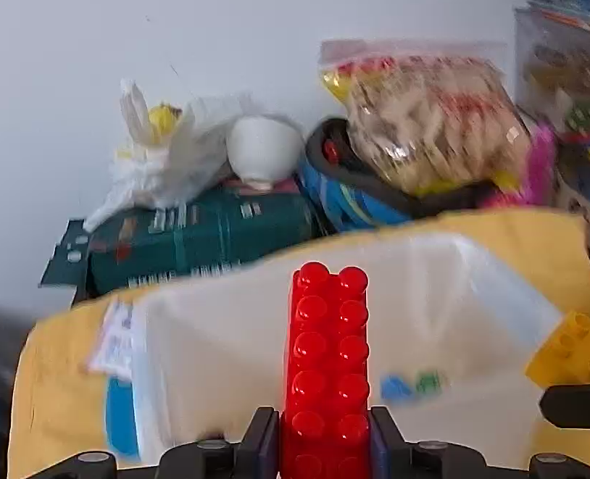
[request] is point (x=478, y=430) more distant from the lens than point (x=8, y=414)
[reply] no
[request] Depth of point (x=295, y=245) from the viewer?
[reply] 600 mm
[request] Can you see whether point (x=581, y=138) or point (x=501, y=241) is farther from the camera?
[reply] point (x=581, y=138)
[request] Which has more distance from the camera: point (x=72, y=407) or point (x=151, y=399)?
[reply] point (x=72, y=407)
[request] Estimate the real-world distance between point (x=72, y=407) and point (x=295, y=245).
[reply] 295 mm
